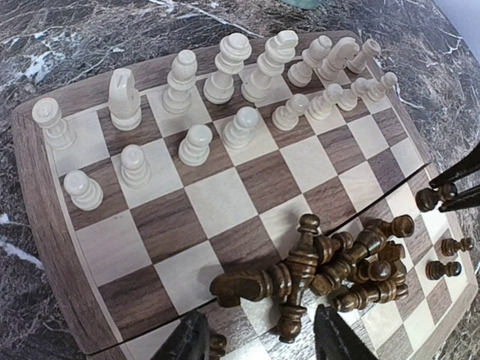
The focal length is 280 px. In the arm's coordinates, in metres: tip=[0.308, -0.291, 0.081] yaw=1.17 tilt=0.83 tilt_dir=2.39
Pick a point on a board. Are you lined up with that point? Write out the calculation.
Board: pixel (33, 180)
Where the gripper would land if it went straight down: (236, 310)
Error right in the image ~ -0.109 m
Error up in the image ~ 0.057 m
Image right, in the arm's axes = (cos(yaw), sin(yaw)) = (cos(1.17), sin(1.17)) = (0.390, 0.921)
Image up, in the arm's axes = (-sin(yaw), cos(yaw)) = (-0.921, 0.390)
Move = error right * image right + error up * image up = -0.109 * (0.390, 0.921) + 0.057 * (-0.921, 0.390) = (-0.095, -0.078) m
New position = tip + move = (0.308, -0.291) + (-0.095, -0.078) = (0.213, -0.369) m
Distance to move = sqrt((-0.095)**2 + (-0.078)**2) = 0.123 m
Lined up (within 0.02 m)? 0.123 >= 0.02, so no
